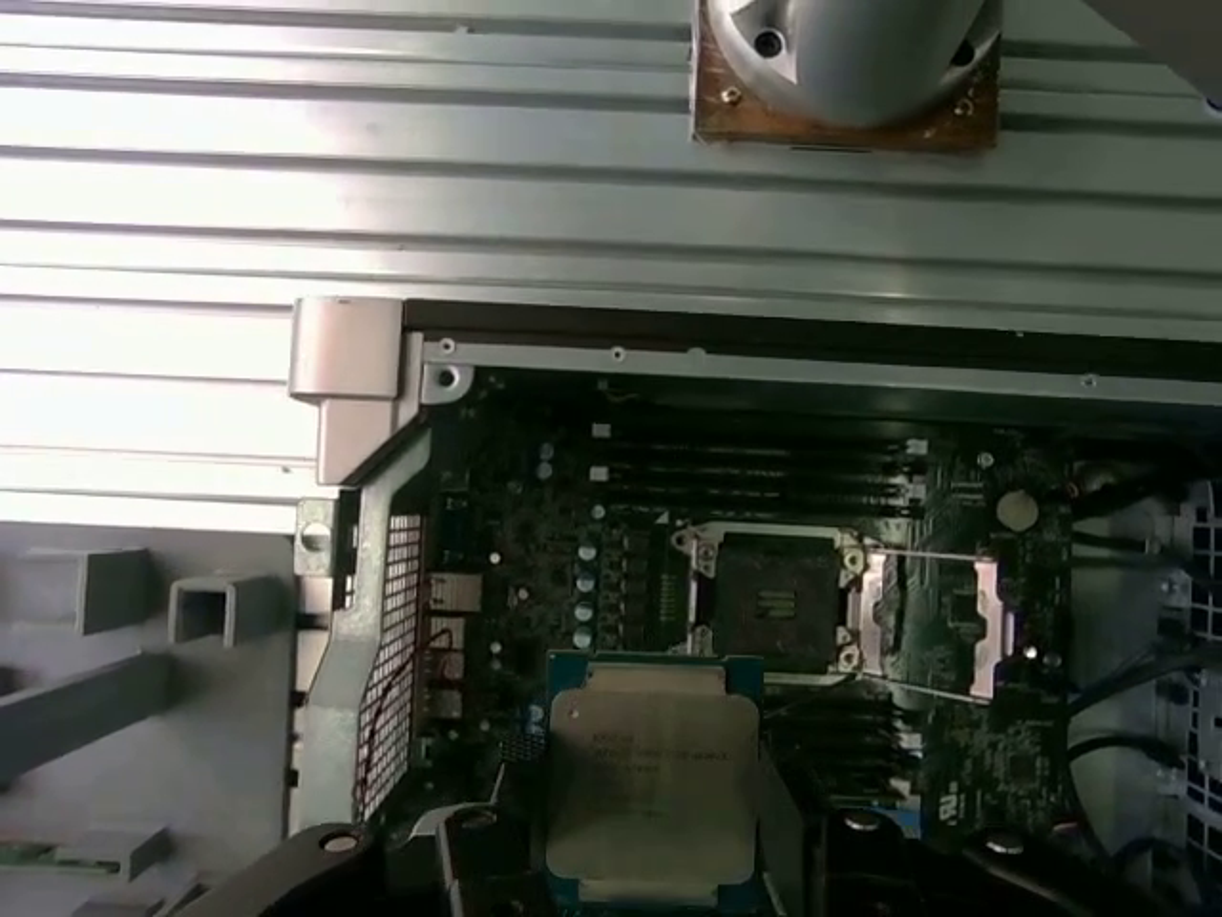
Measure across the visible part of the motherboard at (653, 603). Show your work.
True size ≈ 30.4 cm
Opposite edges: (427, 597), (1068, 616)
Size in pixels = √((1068 − 427)² + (616 − 597)²) = 641 px
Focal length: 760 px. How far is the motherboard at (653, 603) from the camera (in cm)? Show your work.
Depth = focal length × true size ÷ size in pixels = 760 × 30.4 ÷ 641 = 36.0 cm
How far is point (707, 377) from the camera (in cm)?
22.3
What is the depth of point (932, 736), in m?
0.358
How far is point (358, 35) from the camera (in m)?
0.405
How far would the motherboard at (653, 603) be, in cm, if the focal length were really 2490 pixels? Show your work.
Depth = focal length × true size ÷ size in pixels = 2490 × 30.4 ÷ 641 = 118.1 cm
